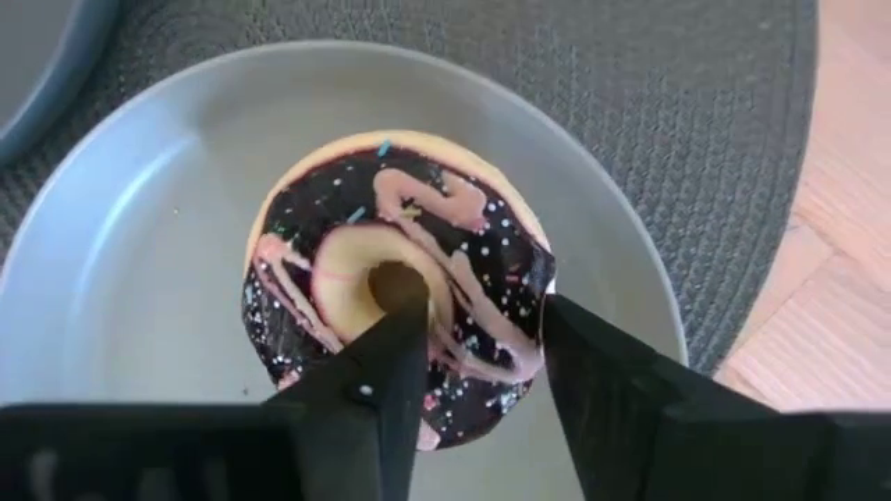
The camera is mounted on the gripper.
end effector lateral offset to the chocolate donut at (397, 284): 0.022 meters to the left
